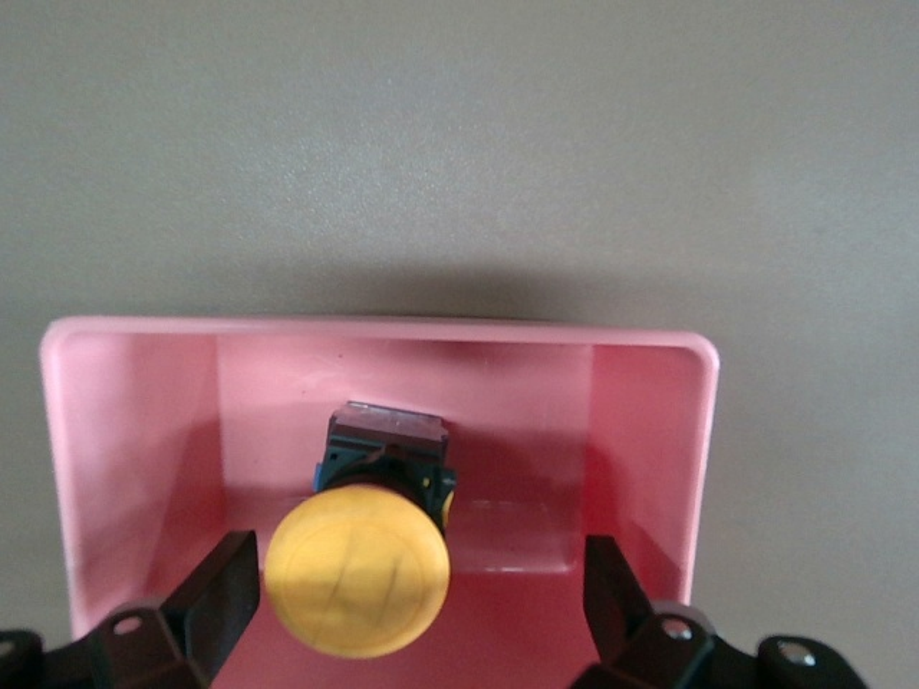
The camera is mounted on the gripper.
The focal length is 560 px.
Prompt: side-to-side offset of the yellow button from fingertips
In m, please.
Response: left by 0.011

